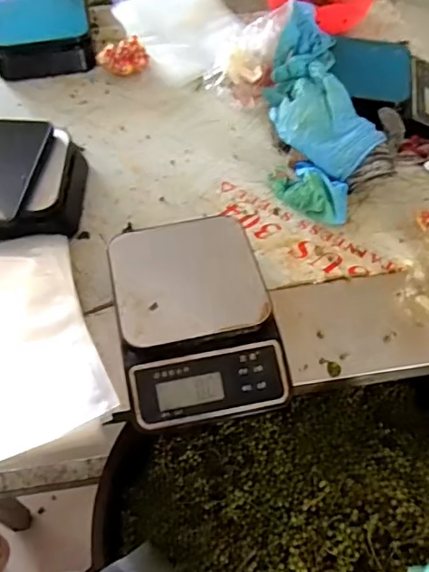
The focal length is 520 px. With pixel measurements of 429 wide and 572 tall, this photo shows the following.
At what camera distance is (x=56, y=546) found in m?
0.849

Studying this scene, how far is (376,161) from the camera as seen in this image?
623 millimetres

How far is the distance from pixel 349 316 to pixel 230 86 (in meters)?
0.407

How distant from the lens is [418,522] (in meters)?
0.459

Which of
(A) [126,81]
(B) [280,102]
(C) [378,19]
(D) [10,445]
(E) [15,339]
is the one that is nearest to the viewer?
(D) [10,445]

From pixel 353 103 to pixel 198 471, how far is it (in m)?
0.477

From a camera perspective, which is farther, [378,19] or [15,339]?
[378,19]

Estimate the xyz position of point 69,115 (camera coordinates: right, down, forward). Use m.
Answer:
(-0.209, -0.245, 0.755)

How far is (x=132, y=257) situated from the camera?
1.737ft

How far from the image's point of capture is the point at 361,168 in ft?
2.071

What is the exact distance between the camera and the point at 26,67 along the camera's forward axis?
2.620ft

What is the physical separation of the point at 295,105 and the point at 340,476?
0.453 metres

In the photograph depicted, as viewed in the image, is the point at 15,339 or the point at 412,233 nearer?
the point at 15,339

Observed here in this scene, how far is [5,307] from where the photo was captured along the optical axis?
0.532m

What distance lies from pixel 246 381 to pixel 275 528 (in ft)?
0.472

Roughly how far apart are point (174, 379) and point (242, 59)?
49.3cm

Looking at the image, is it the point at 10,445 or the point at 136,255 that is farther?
the point at 136,255

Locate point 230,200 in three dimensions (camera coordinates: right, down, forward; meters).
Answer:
(0.019, -0.106, 0.656)

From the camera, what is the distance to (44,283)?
0.543 m

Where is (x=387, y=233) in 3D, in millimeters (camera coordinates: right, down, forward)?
(203, -61, 620)

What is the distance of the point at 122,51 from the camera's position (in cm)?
78.4

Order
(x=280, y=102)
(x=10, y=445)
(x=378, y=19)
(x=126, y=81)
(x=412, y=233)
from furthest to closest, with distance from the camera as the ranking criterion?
(x=378, y=19) → (x=126, y=81) → (x=280, y=102) → (x=412, y=233) → (x=10, y=445)

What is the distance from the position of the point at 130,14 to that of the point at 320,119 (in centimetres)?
43.8
